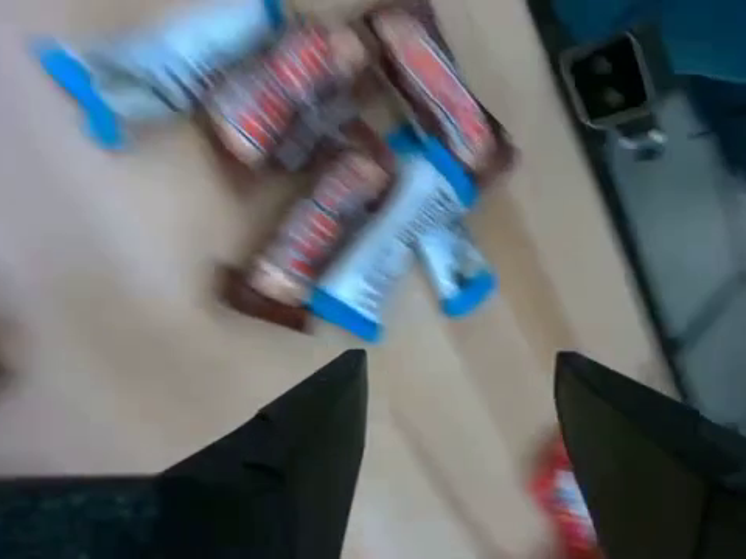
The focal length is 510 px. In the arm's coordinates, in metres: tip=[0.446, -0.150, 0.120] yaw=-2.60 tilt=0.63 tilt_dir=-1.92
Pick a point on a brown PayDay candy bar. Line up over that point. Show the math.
Brown PayDay candy bar: pixel (266, 288)
Going straight down, the gripper lands at: (301, 336)
Gap right in the picture: about -0.020 m
Gap up in the picture: about 0.020 m
Picture right, in the arm's axes = (cos(yaw), sin(yaw)) = (cos(-2.60), sin(-2.60)) = (-0.857, -0.516)
Picture up, in the arm's axes = (-sin(yaw), cos(yaw)) = (0.516, -0.857)
Move = gap right * picture right + gap up * picture up = -0.020 * (-0.857, -0.516) + 0.020 * (0.516, -0.857) = (0.027, -0.007) m
New position = tip + move = (0.446, -0.150) + (0.027, -0.007) = (0.473, -0.157) m
Length of the move = sqrt(0.027^2 + (-0.007)^2) = 0.028 m
Lined up to begin with (within 0.02 m)? 0.028 >= 0.02, so no
